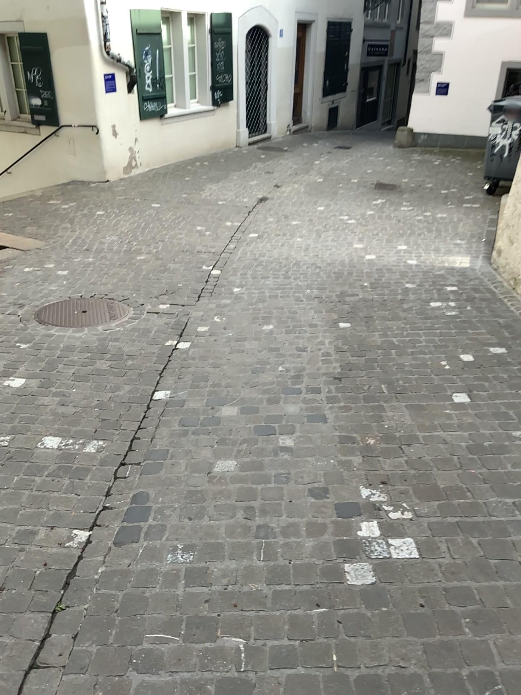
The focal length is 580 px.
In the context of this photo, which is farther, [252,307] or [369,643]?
[252,307]

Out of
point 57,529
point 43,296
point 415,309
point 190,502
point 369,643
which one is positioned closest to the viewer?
point 369,643

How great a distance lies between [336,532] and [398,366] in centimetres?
163

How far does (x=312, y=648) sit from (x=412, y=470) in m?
1.06

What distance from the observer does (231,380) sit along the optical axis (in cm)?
351

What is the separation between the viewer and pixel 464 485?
2.42 metres

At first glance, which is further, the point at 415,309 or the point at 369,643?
the point at 415,309

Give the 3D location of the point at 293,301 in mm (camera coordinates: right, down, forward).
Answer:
(282, -323, 4844)

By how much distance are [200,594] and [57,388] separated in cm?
183

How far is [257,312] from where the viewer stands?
182 inches

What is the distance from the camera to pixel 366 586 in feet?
6.31

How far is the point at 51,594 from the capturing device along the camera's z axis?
1912 millimetres

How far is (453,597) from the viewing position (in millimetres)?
1871

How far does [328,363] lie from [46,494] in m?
1.88

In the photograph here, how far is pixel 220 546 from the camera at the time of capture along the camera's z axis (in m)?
2.13

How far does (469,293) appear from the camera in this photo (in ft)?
16.1

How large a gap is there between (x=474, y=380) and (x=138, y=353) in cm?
213

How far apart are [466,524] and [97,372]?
90.6 inches

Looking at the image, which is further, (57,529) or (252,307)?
(252,307)

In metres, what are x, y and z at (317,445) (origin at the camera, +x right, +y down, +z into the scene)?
(0.28, 0.51, 2.78)

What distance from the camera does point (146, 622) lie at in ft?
5.93

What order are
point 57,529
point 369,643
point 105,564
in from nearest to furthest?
point 369,643
point 105,564
point 57,529

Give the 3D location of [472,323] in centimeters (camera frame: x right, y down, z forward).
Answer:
(157, -12, 426)
